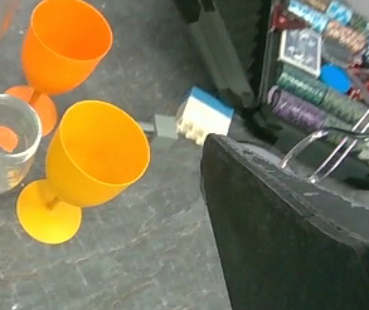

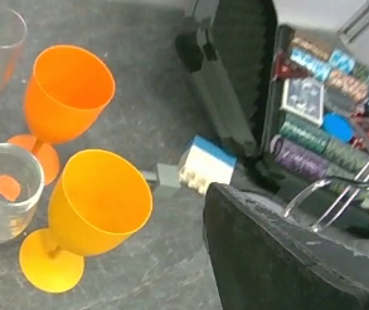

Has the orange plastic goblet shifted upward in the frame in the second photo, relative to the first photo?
No
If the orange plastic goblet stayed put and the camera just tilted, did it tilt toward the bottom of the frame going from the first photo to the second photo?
No
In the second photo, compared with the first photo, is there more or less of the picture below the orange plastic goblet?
Less
